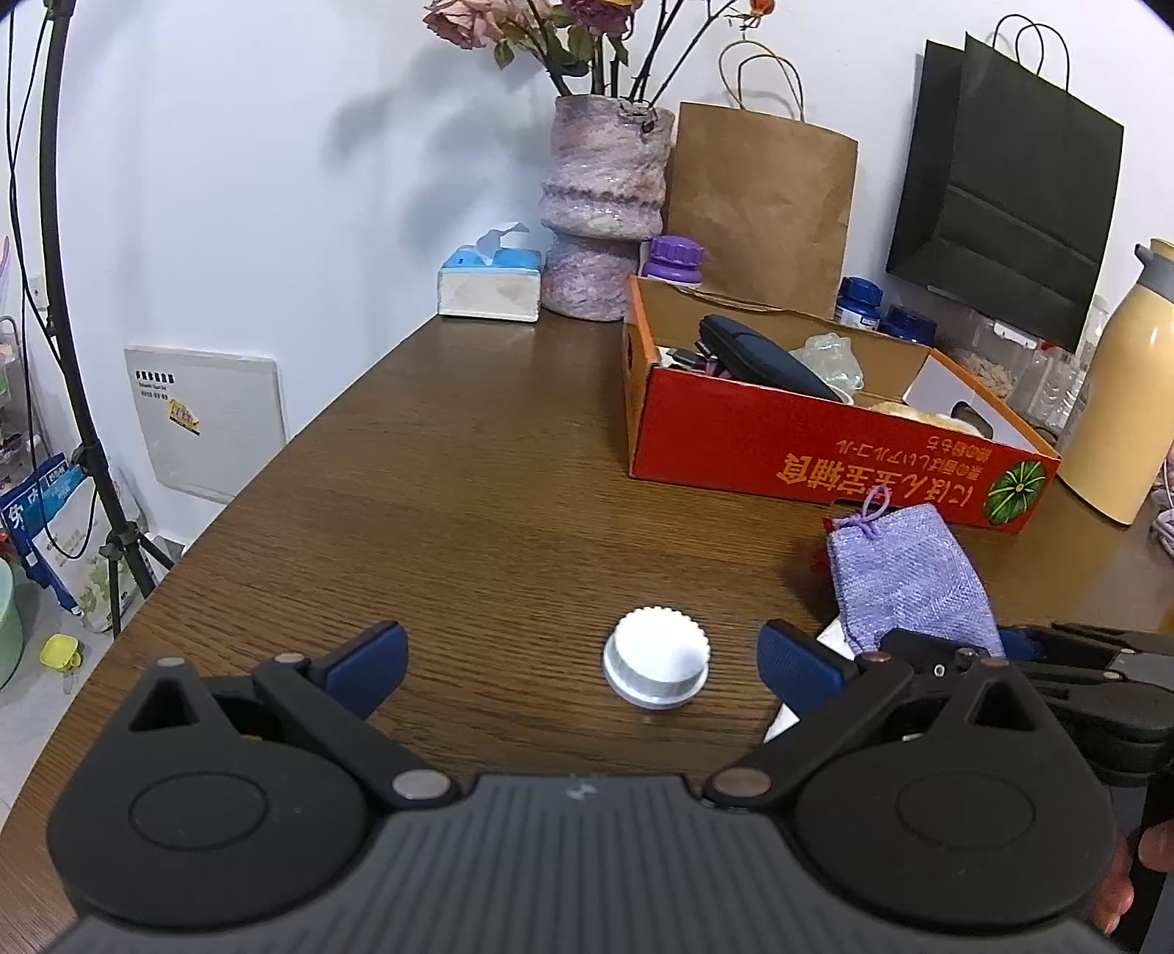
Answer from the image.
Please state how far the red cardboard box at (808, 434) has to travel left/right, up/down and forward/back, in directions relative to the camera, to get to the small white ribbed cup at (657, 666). 100 millimeters left / 95 millimeters down / 102 millimeters back
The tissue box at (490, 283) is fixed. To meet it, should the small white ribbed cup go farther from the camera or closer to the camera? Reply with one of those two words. farther
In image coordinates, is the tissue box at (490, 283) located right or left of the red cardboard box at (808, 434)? left
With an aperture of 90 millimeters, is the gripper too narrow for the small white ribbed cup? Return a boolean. false
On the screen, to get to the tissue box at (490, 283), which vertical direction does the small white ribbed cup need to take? up
